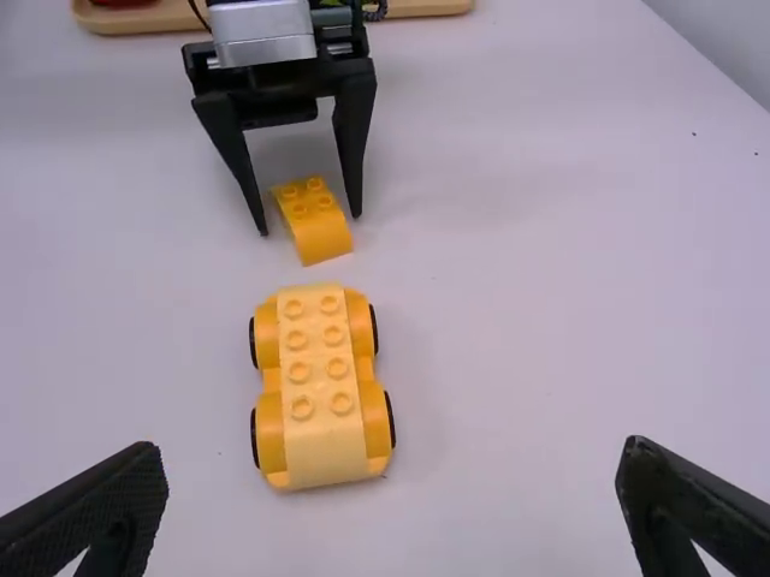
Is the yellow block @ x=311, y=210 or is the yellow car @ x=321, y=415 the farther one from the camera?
The yellow block

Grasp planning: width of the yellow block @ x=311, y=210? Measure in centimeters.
3.1 cm

